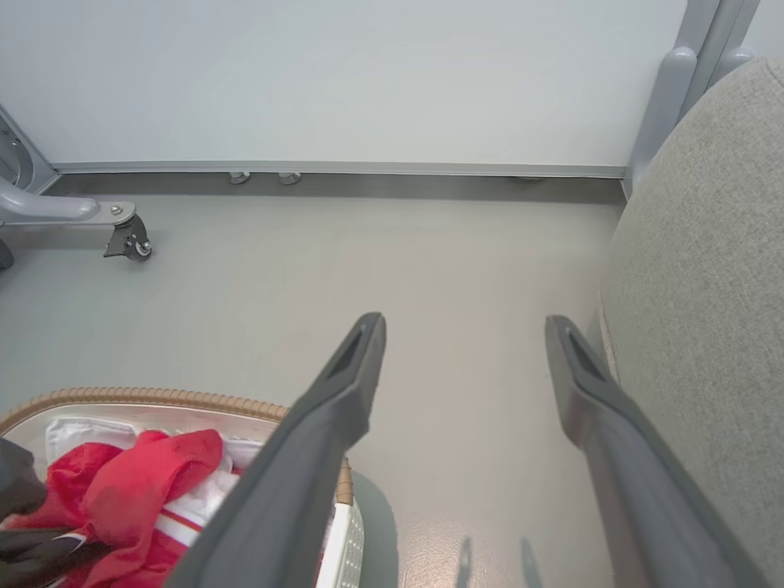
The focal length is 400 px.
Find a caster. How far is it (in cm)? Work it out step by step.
Pixel: (128, 242)
Opposite edges: (127, 256), (132, 216)
Size in pixels = sqrt((132 - 127)**2 + (256 - 216)**2) = 40 px
True size ~ 5.7 cm
Distance = focal length * true size / size in pixels = 400 * 5.7 / 40 = 57.0 cm
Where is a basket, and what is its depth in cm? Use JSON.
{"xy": [179, 411], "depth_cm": 29.3}
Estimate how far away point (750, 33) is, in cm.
42.8
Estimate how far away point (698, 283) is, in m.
0.21
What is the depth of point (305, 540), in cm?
6.2
